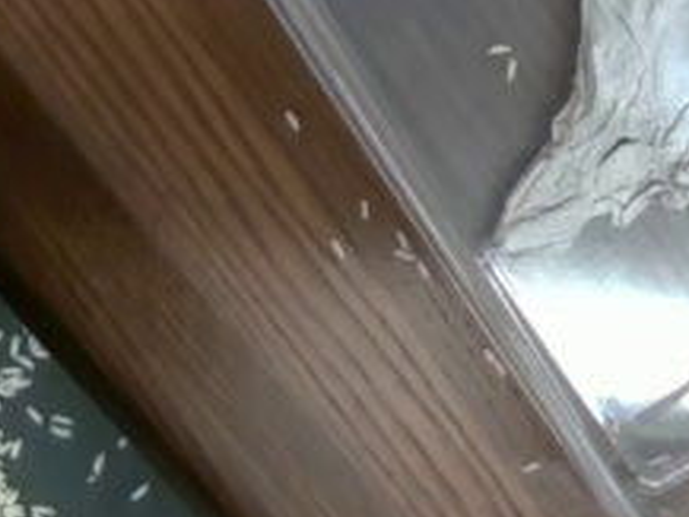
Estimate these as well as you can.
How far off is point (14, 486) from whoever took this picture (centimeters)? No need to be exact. I'd say 33cm.
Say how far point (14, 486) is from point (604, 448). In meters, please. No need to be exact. I'd say 0.19m.
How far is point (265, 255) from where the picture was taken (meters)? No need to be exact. It's roughly 0.32m from the lens.
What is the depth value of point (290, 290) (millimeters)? Around 325mm.
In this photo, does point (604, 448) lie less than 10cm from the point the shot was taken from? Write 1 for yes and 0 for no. 0
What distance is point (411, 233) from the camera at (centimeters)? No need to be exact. It's roughly 32cm from the lens.
